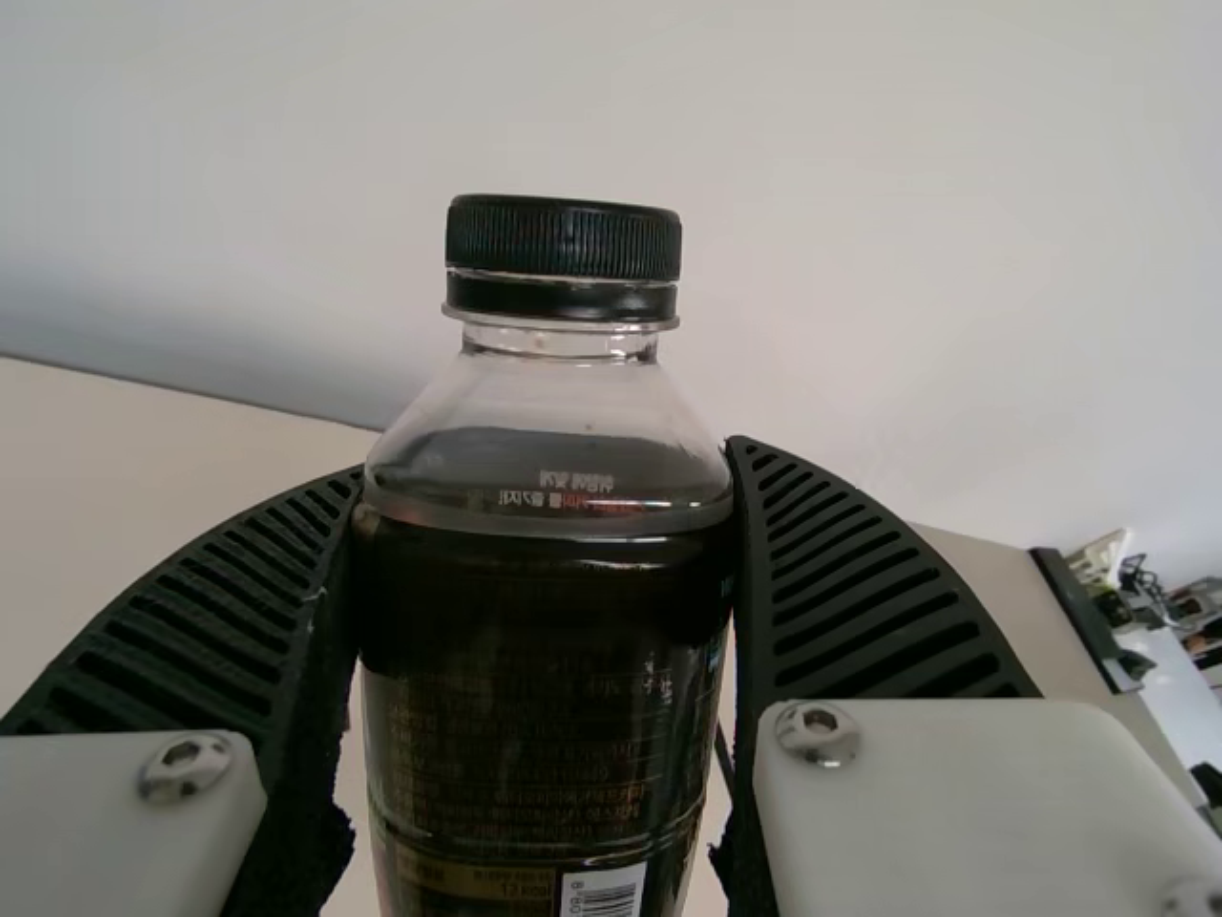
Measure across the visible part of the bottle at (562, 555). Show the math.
Actual size ≈ 5.3 cm
Endpoints: (352, 555), (732, 555)
Size in pixels = 732 - 352 = 380 px
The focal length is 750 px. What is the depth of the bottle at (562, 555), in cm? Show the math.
Distance = focal length × actual size / size in pixels = 750 × 5.3 / 380 = 10.5 cm
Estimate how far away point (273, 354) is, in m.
0.59
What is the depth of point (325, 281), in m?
0.55
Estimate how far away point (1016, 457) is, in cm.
111.6
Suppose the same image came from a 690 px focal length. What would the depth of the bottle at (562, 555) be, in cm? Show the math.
Distance = focal length × actual size / size in pixels = 690 × 5.3 / 380 = 9.6 cm
